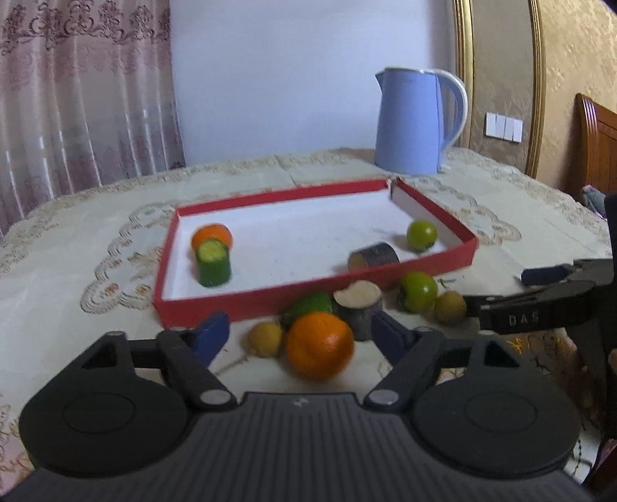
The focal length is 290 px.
Operator: How far away from the viewer does pixel (275, 34) sit?
A. 53 centimetres
B. 95 centimetres
C. 170 centimetres
D. 30 centimetres
Robot: B. 95 centimetres
Operator: i need the depth for pixel (406, 284)
A. 13 centimetres
B. 22 centimetres
Robot: B. 22 centimetres
Operator: checking depth order, pixel (303, 339) or pixel (257, 134) nearer the camera?
A. pixel (257, 134)
B. pixel (303, 339)
Robot: B. pixel (303, 339)
Operator: Does pixel (398, 301) lie beyond 10 centimetres of the camera?
A. Yes
B. No
Robot: A. Yes
Operator: Which is nearer in depth, pixel (161, 62) or pixel (332, 206)?
A. pixel (161, 62)
B. pixel (332, 206)
Robot: B. pixel (332, 206)
Operator: distance from pixel (398, 301) to pixel (275, 34)?
A. 75 centimetres
B. 118 centimetres
C. 48 centimetres
Robot: B. 118 centimetres
